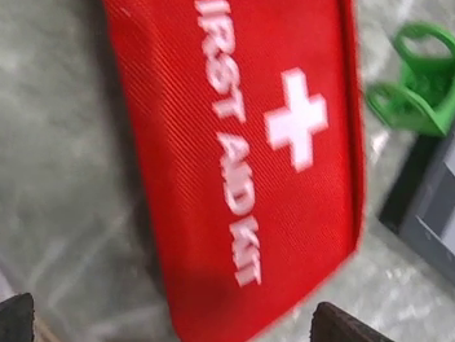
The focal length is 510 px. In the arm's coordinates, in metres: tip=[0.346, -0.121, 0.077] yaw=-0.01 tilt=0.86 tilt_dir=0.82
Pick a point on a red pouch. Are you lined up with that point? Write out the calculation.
Red pouch: at (234, 31)
Going straight down, the gripper lands at: (81, 258)
Offset right in the picture ≈ 0.042 m
Offset up in the picture ≈ 0.080 m
Picture right, in the arm's axes = (cos(yaw), sin(yaw)) = (cos(-0.01), sin(-0.01)) = (1.000, -0.010)
Picture up, in the arm's axes = (-sin(yaw), cos(yaw)) = (0.010, 1.000)
Move = offset right * picture right + offset up * picture up = 0.042 * (1.000, -0.010) + 0.080 * (0.010, 1.000) = (0.043, 0.080) m
Target = tip + move = (0.346, -0.121) + (0.043, 0.080) = (0.389, -0.041) m
Length of the move = sqrt(0.043^2 + 0.080^2) = 0.091 m
Lined up (within 0.02 m)? 0.091 >= 0.02, so no
